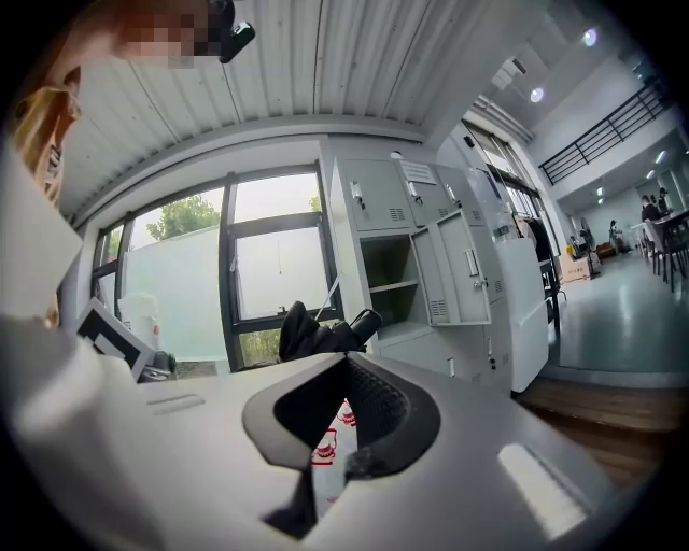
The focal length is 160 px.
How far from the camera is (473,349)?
2.082ft

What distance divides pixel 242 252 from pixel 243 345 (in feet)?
2.668

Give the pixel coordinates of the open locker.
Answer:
(388, 285)

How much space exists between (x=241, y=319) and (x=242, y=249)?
1.990 ft

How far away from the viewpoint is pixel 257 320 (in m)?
1.190

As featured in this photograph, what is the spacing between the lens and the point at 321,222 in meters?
1.397

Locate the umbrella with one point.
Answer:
[318, 328]

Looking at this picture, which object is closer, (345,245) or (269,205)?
(345,245)

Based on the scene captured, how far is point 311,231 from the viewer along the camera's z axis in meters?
1.400

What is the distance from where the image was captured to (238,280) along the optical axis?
1.239m

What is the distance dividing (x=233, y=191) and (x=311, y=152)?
88.8 cm

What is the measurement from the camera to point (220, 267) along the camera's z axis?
116.0 cm

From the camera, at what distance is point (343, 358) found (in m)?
0.096

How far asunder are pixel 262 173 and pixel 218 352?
5.816 feet

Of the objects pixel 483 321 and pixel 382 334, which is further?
pixel 382 334

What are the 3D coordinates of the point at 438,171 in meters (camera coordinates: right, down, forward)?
(0.563, -0.617, 0.812)

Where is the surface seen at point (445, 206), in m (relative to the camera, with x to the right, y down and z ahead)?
(0.533, -0.362, 0.758)

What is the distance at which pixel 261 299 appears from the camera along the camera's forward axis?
1.242 metres

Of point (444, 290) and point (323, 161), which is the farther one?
point (323, 161)
